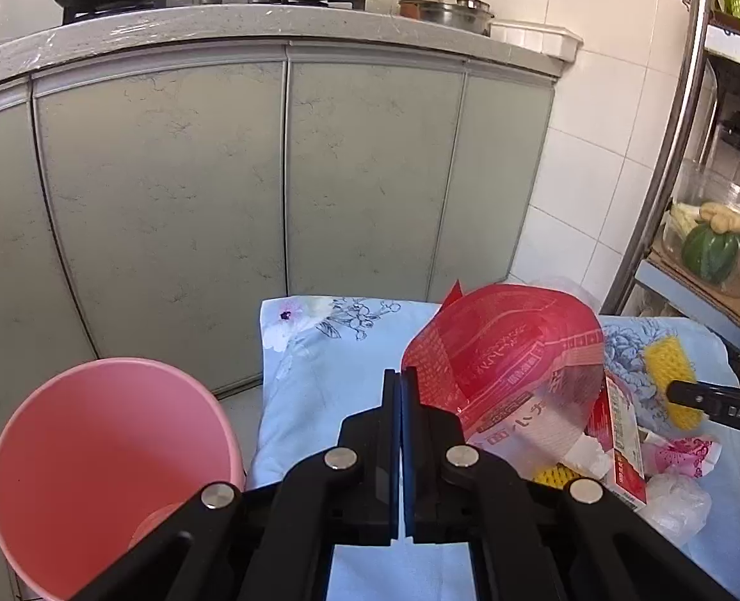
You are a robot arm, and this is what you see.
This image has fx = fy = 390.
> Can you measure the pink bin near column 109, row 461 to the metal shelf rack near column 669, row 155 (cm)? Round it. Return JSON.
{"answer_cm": 80}
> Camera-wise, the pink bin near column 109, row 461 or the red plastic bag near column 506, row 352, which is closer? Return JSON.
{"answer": "red plastic bag"}
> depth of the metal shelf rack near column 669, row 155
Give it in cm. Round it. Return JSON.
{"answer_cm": 42}
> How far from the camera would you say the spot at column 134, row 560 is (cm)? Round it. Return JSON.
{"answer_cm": 5}
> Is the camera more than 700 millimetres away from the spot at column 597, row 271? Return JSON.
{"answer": true}
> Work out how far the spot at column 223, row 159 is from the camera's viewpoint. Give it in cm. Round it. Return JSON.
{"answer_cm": 56}
